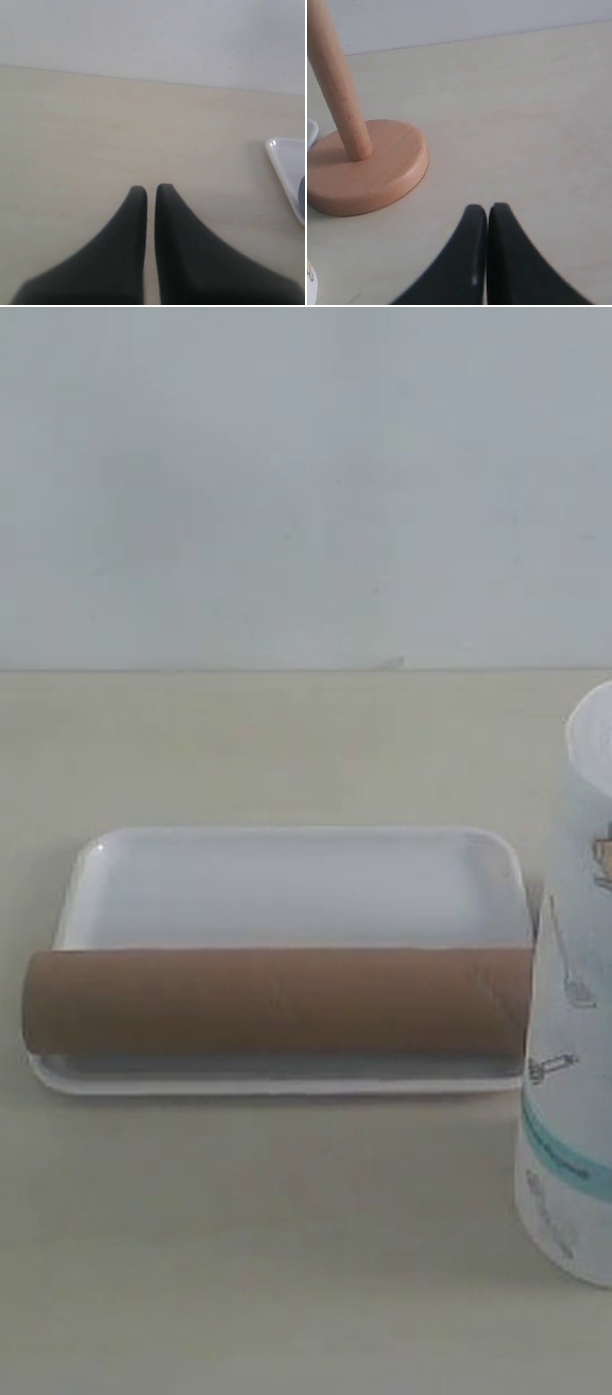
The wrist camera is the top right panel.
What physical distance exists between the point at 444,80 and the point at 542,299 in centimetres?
50.7

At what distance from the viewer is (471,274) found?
0.080m

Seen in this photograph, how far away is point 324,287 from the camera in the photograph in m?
0.321

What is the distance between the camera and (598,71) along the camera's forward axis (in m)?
0.528

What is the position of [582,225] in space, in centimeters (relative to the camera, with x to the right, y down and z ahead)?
(10.2, 6.1, 32.8)

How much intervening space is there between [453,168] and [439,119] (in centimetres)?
9.6

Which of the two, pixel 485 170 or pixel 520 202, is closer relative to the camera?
pixel 520 202

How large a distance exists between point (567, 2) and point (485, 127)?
1.043 ft

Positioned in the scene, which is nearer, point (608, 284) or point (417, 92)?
point (608, 284)

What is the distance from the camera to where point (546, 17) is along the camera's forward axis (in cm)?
64.9

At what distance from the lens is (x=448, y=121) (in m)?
0.478

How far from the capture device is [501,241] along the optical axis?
9.4 centimetres

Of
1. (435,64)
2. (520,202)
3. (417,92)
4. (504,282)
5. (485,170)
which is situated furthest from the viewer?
(435,64)

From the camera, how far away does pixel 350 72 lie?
24.46 inches

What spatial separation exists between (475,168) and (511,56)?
0.261m

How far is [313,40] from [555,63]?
0.353 m

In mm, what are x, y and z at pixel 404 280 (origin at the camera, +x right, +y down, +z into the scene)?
(-41, 97, 314)

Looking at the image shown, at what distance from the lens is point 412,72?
59.3cm

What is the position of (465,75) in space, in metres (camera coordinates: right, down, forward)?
(0.008, -0.111, 0.566)

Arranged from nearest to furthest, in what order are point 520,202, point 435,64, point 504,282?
point 504,282, point 520,202, point 435,64

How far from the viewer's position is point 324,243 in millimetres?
355

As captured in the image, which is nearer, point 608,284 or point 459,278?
point 459,278
